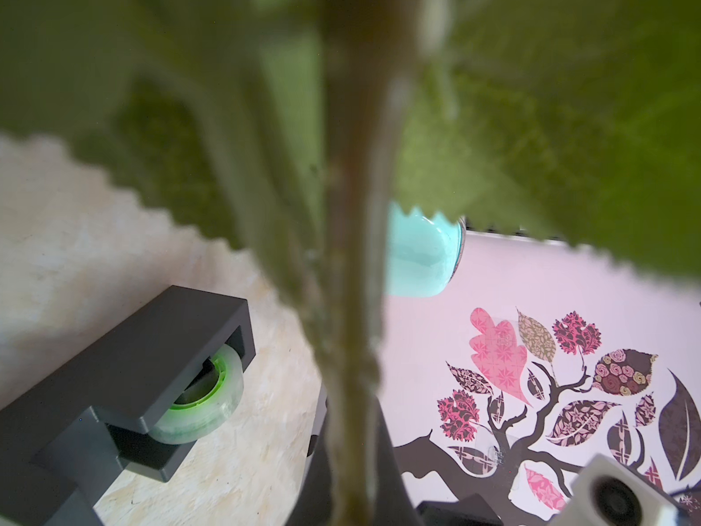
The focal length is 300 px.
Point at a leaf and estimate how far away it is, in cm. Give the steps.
Position in the image: (577, 422)
Edge pixels: (559, 445), (594, 400)
Span in the image = √((594 − 559)² + (445 − 400)²) = 57 px
Physical span ≈ 10.5 cm
Depth = focal length × physical span ÷ span in the image = 300 × 10.5 ÷ 57 = 55.3 cm
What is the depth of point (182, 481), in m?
0.228
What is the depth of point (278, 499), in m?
0.433
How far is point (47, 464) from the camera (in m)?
0.112
